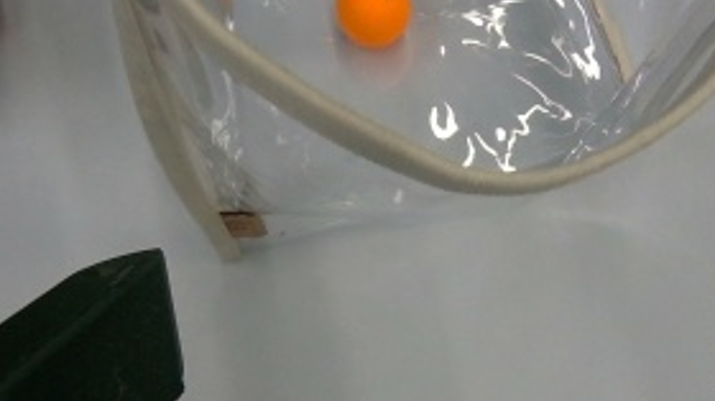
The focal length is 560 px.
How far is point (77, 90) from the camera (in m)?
0.320
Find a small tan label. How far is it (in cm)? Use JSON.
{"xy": [246, 226], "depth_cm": 26.7}
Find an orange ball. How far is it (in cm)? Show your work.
Location: (374, 6)
Edge pixels: (338, 10), (412, 10)
Size in pixels = 412 - 338 = 74 px
True size ≈ 4.1 cm
Distance from the camera = focal length × true size / size in pixels = 560 × 4.1 / 74 = 31.0 cm
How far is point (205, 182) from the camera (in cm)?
22.2
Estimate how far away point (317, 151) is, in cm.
31.5
